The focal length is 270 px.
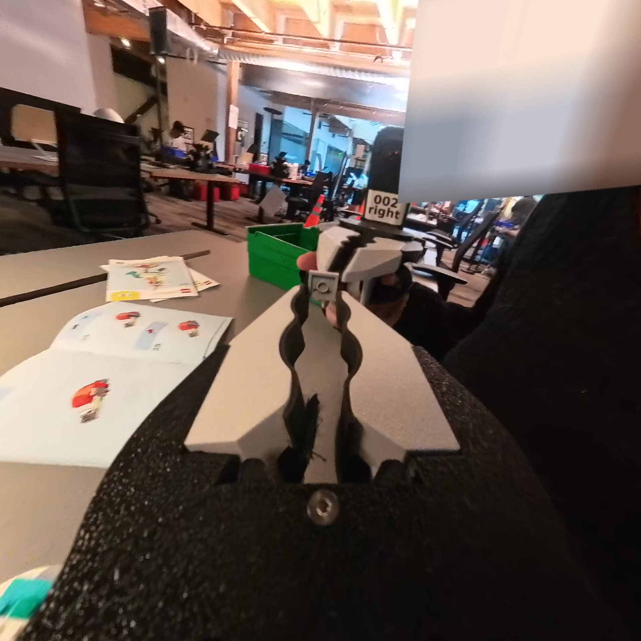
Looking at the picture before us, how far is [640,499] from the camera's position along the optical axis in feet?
0.416

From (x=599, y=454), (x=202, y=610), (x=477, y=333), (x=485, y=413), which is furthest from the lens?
(x=477, y=333)

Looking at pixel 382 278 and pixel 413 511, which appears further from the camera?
pixel 382 278

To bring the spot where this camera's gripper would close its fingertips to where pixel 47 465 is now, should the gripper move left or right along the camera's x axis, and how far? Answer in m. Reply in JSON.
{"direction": "left", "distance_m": 0.205}

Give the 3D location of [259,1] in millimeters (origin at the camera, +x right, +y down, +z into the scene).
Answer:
(-1058, -5510, 4645)

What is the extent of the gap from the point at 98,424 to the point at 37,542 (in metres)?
0.086

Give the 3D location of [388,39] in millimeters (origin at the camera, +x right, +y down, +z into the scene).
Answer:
(1111, -4594, 4398)

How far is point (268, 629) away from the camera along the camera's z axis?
1.47 inches

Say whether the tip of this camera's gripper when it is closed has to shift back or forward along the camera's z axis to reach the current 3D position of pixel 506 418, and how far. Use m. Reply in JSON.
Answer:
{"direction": "forward", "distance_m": 0.029}

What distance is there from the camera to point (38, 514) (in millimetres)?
177

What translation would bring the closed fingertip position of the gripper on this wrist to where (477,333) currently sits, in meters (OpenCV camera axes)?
(0.140, 0.027, 0.089)

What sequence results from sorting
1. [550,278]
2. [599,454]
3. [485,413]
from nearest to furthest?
[485,413] → [599,454] → [550,278]

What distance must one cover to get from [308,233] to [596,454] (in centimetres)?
66.4

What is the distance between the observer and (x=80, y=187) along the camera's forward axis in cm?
163.2

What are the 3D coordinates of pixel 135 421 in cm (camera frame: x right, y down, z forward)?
(-16.8, 9.2, 24.5)

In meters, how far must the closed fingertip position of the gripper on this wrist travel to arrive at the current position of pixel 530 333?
0.151

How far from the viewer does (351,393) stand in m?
0.077

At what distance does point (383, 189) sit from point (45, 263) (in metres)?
0.572

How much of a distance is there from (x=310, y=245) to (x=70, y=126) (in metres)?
1.710

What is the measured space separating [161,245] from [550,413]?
0.755 meters

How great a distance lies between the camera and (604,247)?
0.525ft

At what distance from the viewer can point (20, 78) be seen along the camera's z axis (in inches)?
172.30

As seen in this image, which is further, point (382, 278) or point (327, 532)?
point (382, 278)

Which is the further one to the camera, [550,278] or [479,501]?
[550,278]

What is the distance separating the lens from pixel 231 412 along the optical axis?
0.234 ft

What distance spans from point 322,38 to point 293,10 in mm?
955

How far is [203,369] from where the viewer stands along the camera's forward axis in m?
0.085
